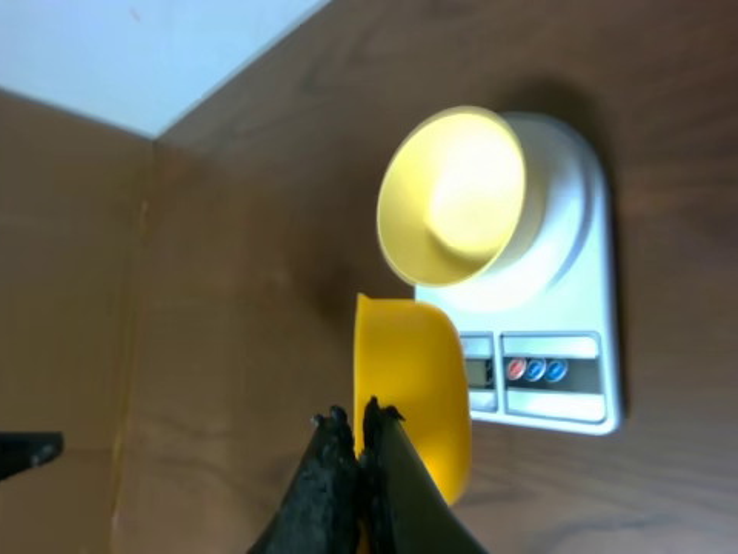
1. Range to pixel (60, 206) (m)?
around 0.862 m
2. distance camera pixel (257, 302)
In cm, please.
around 63.2 cm
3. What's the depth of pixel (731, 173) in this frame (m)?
around 0.293 m
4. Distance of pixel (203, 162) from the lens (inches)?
around 31.8 in
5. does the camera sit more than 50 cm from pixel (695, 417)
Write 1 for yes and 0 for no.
0
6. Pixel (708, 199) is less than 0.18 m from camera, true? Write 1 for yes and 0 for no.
0
